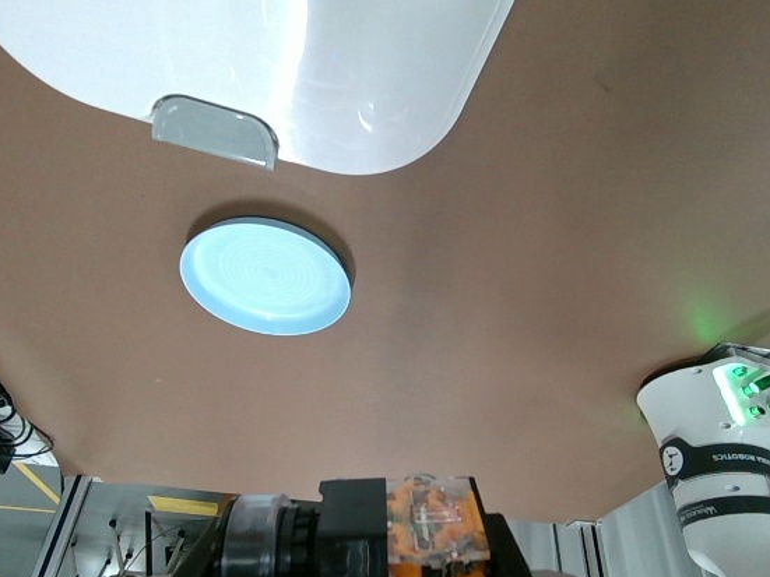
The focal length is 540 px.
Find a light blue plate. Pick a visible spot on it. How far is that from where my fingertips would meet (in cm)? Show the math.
Where the fingertips would meet: at (358, 534), depth ≈ 16.4 cm
Light blue plate: at (256, 271), depth ≈ 61.1 cm
Forward = object depth - fingertip depth = 61.1 - 16.4 = 44.7 cm
Right of the fingertips ≈ -14.5 cm
Down from the fingertips ≈ -13.4 cm
Distance = √(forward² + right² + down²) = √(44.7² + (-14.5)² + (-13.4)²) = 48.9 cm
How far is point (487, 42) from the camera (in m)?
0.254
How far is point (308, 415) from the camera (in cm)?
90.9
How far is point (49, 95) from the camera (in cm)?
44.5
